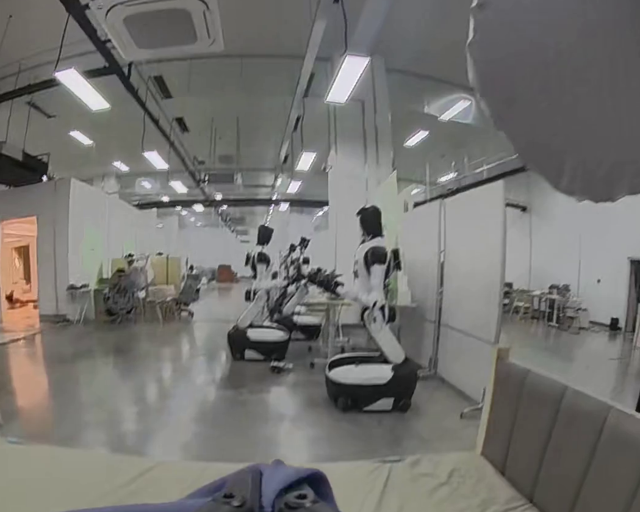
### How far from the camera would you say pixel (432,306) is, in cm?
The distance between the lens and pixel (432,306) is 349.7 cm.

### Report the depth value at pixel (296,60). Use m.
The z-distance from the camera to pixel (296,60) is 6.443 m.

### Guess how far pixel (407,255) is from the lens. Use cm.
In this image, the depth of pixel (407,255) is roughly 418.9 cm.

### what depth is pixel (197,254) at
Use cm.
Relative to the camera, pixel (197,254) sits at a depth of 802.0 cm.

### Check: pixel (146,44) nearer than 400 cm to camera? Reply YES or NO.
YES

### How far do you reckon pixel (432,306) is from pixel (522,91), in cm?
The 3D distance between pixel (432,306) and pixel (522,91) comes to 276.4 cm.

